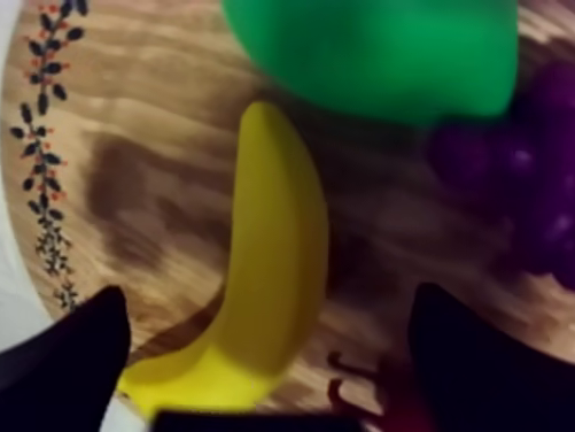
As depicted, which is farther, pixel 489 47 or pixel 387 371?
pixel 387 371

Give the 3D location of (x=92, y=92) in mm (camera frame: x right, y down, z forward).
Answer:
(-70, -44, 145)

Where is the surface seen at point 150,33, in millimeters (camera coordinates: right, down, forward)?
(-45, -60, 133)

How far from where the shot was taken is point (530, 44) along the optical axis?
4.30 inches

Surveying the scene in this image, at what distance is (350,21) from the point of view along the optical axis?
2.89 inches

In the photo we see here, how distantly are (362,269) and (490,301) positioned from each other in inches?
1.94

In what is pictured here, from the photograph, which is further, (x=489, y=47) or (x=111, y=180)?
(x=111, y=180)

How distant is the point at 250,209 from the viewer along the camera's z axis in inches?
4.89

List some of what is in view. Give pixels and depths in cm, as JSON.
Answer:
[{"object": "green pear", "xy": [382, 53], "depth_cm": 7.8}, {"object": "banana", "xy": [273, 253], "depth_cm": 12.3}]

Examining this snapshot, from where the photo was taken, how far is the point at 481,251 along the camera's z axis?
14.1 cm

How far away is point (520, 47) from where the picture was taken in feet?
0.36

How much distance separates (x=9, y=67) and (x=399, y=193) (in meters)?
0.15

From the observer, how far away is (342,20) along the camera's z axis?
0.07 m

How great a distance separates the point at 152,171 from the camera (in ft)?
0.51

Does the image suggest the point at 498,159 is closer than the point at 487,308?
Yes

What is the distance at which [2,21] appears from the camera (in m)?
0.15

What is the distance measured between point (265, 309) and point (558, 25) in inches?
4.74

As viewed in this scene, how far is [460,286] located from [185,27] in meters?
0.13
